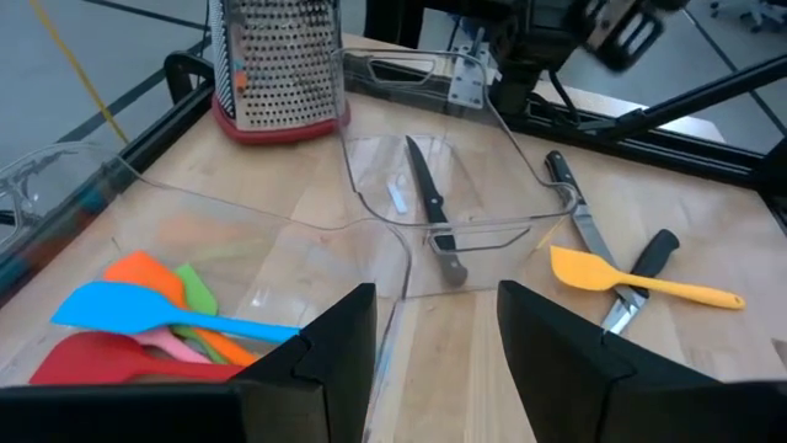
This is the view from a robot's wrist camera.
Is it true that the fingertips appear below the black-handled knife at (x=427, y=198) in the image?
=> yes
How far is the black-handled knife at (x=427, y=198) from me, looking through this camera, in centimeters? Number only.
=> 42.2
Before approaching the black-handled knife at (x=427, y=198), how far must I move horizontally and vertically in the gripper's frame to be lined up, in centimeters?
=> 2.1 to the right, 6.2 down
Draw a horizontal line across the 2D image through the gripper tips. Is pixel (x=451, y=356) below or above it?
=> below
